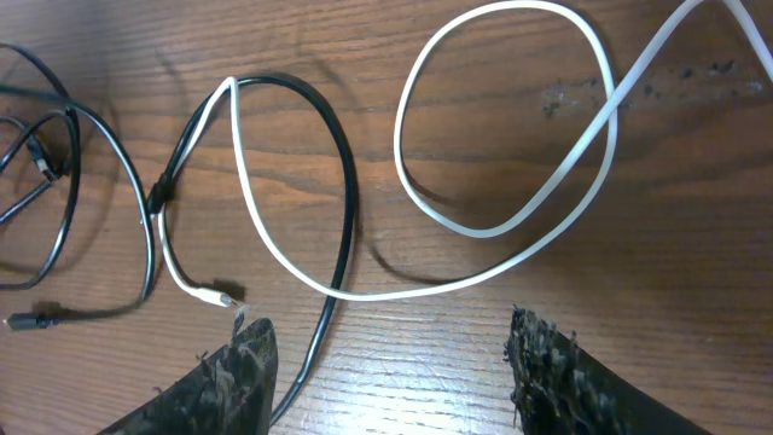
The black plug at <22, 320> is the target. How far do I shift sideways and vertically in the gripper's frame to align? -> 231 mm left; 93 mm down.
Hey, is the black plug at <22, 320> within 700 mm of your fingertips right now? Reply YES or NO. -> YES.
